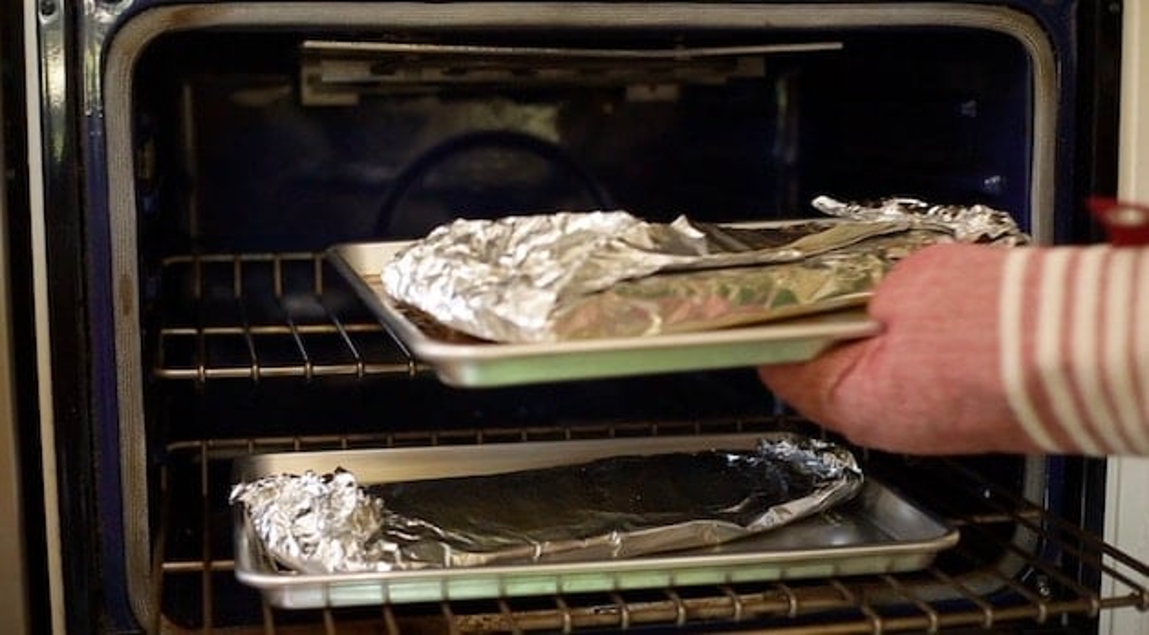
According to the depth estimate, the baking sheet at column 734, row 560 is 1.38 meters from the camera.
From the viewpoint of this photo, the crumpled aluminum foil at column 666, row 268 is 1.30 meters away.
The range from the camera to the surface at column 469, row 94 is 1.78 meters.
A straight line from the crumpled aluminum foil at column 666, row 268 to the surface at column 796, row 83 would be 0.58 meters long.
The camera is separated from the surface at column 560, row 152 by 1.81 meters.
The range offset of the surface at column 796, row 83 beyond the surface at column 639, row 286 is 0.57 meters.
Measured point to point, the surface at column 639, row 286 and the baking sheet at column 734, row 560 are 0.20 meters apart.
